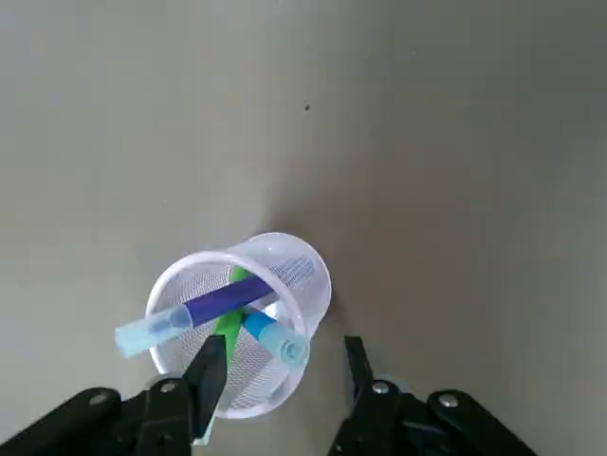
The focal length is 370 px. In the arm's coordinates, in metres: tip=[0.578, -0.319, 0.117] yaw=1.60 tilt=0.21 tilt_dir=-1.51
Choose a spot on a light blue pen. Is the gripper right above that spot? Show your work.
Light blue pen: at (275, 338)
Going straight down, the gripper lands at: (299, 331)
Offset right in the image ≈ -0.011 m
Offset up in the image ≈ -0.005 m
Image right, in the arm's axes = (cos(yaw), sin(yaw)) = (cos(1.60), sin(1.60)) = (-0.029, 1.000)
Image up, in the arm's axes = (-sin(yaw), cos(yaw)) = (-1.000, -0.029)
Move = offset right × image right + offset up × image up = -0.011 × (-0.029, 1.000) + (-0.005) × (-1.000, -0.029) = (0.005, -0.011) m
Target = tip + move = (0.578, -0.319) + (0.005, -0.011) = (0.583, -0.330) m
Length of the move = √(0.005² + (-0.011)²) = 0.012 m
Lined up (within 0.02 m)? 0.012 < 0.02, so yes
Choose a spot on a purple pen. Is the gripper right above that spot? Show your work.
Purple pen: at (205, 308)
Going straight down, the gripper lands at: (299, 331)
Offset right in the image ≈ -0.056 m
Offset up in the image ≈ 0.003 m
Image right, in the arm's axes = (cos(yaw), sin(yaw)) = (cos(1.60), sin(1.60)) = (-0.029, 1.000)
Image up, in the arm's axes = (-sin(yaw), cos(yaw)) = (-1.000, -0.029)
Move = offset right × image right + offset up × image up = -0.056 × (-0.029, 1.000) + 0.003 × (-1.000, -0.029) = (-0.001, -0.056) m
Target = tip + move = (0.578, -0.319) + (-0.001, -0.056) = (0.577, -0.375) m
Length of the move = √((-0.001)² + (-0.056)²) = 0.056 m
Lined up (within 0.02 m)? 0.056 ≥ 0.02, so no
